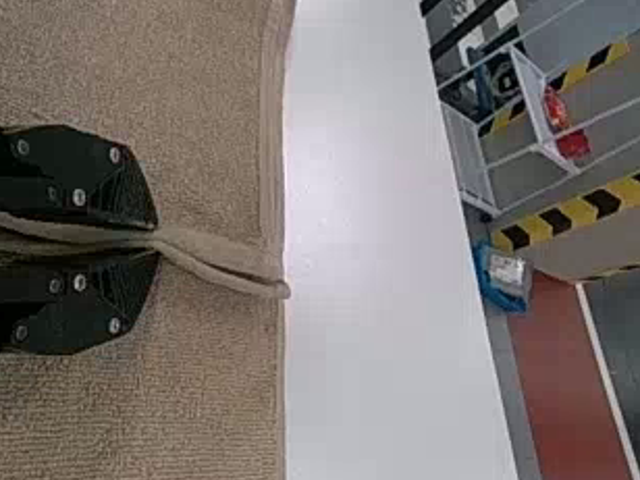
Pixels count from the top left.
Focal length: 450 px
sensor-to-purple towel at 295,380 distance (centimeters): can't see any purple towel
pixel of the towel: 206,115
